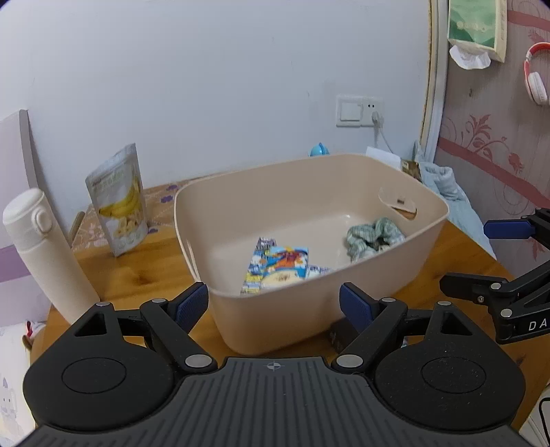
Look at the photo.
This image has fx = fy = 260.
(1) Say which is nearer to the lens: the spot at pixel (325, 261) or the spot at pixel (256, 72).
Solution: The spot at pixel (325, 261)
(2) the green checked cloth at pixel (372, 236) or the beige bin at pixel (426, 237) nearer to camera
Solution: The beige bin
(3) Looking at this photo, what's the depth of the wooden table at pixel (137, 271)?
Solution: Approximately 13.5 inches
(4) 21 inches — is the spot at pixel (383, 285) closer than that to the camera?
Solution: Yes
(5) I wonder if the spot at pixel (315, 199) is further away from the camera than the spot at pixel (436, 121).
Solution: No
